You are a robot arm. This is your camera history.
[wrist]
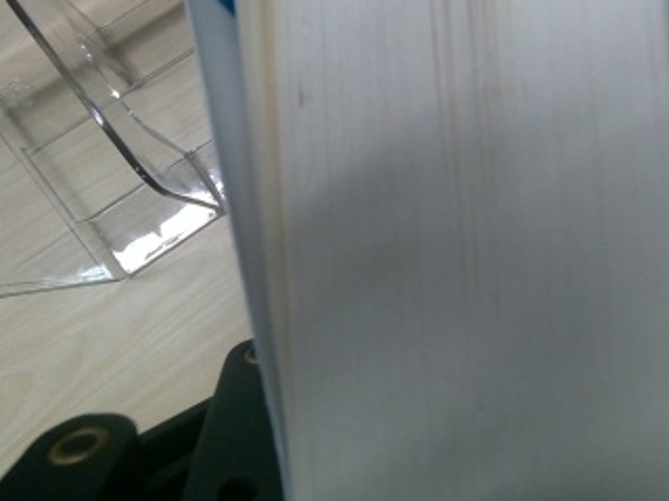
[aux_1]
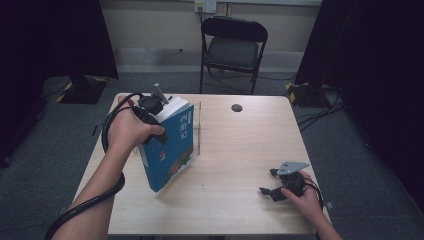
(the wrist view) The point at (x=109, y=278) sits 311 mm from the camera.
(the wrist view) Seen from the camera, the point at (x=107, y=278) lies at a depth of 311 mm.
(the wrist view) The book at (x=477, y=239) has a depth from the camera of 54 mm.
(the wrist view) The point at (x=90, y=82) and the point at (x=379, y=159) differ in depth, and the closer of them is the point at (x=379, y=159).
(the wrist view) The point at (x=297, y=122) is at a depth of 55 mm.
